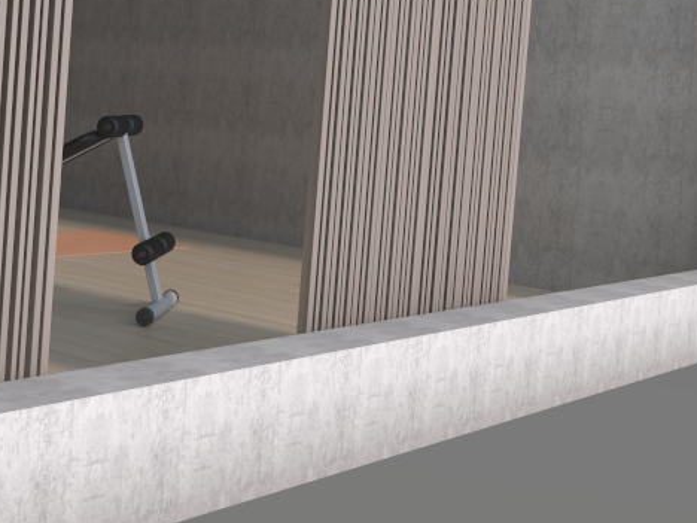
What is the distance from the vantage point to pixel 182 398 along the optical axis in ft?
9.25

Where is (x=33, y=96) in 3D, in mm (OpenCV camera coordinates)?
(-637, -333, 2614)

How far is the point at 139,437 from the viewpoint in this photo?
272 centimetres

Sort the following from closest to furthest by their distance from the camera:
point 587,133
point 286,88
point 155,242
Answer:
point 155,242 → point 587,133 → point 286,88

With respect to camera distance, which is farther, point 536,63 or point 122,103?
point 122,103

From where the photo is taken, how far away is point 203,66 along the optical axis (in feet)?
25.8

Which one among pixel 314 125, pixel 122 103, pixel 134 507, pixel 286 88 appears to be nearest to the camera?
pixel 134 507

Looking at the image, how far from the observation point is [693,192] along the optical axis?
20.6 ft

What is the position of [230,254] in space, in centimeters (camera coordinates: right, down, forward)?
(-63, -4, 700)

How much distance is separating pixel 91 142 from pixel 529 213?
2.69 metres

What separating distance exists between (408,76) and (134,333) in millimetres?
1476

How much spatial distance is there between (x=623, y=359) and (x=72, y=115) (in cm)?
484

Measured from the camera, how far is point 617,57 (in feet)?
21.1

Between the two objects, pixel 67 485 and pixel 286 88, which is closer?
pixel 67 485

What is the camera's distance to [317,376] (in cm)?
323

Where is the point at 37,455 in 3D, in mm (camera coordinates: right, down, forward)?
(-587, 368, 2492)

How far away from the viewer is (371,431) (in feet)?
11.4

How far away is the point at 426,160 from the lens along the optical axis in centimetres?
392

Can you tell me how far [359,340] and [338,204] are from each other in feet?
1.24

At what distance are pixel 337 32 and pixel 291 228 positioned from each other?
413cm

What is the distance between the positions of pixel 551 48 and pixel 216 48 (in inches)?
84.9

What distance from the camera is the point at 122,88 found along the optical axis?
27.1ft
